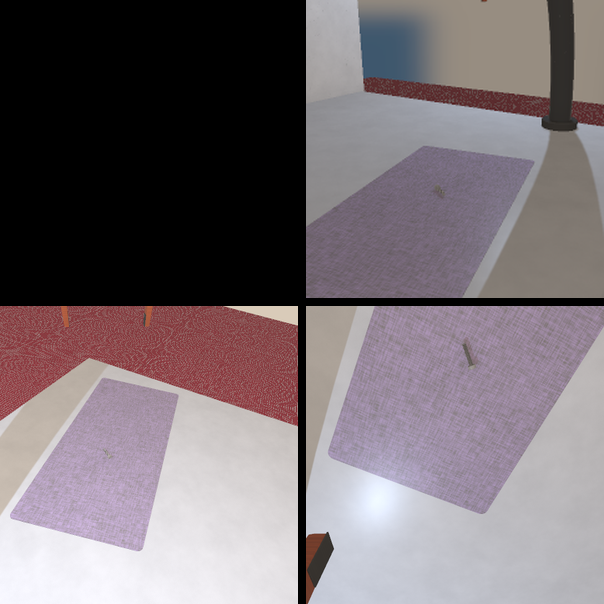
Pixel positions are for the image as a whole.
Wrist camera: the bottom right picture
<question>How much farther forward along the gripper's axis is the bolt than the fingertips? Answer in cm. Digits only.</question>
<answer>28.7</answer>
<question>How far left or right of the fingertips is the bolt? Answer in cm. Digits only. Count right as positive.</question>
<answer>-0.2</answer>
